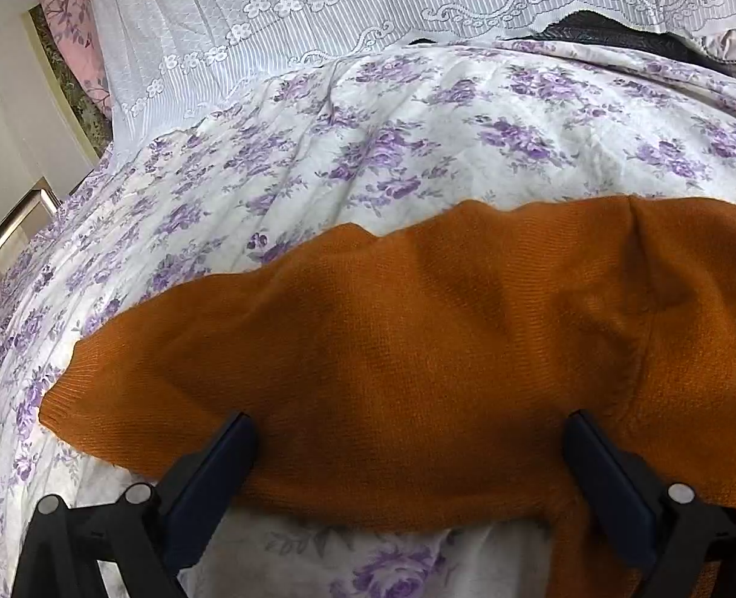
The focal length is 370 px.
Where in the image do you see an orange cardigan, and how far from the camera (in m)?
(475, 351), 0.105 m

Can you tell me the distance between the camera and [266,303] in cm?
13.3

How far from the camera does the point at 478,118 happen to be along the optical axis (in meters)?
0.209

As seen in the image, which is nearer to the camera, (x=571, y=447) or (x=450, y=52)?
(x=571, y=447)

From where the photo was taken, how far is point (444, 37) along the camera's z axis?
0.408 metres

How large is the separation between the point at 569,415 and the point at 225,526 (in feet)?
0.351

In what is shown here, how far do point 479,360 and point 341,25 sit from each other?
0.547m

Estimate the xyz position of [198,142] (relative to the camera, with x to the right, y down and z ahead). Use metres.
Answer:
(-0.244, -0.219, 0.453)

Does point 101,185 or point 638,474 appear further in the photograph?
point 101,185

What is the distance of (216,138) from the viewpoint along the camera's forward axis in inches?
16.82

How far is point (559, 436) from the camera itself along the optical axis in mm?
89

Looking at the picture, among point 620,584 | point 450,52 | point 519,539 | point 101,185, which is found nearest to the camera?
point 620,584

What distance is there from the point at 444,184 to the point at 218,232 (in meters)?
0.141

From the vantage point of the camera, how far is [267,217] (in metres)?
0.204

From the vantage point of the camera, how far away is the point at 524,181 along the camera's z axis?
0.171 m

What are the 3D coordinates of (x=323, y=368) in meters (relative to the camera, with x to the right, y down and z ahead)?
(-0.013, 0.020, 0.109)

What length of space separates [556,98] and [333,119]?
0.174m

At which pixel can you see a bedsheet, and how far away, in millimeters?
[427,115], 231 millimeters

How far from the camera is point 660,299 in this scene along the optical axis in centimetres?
10.4
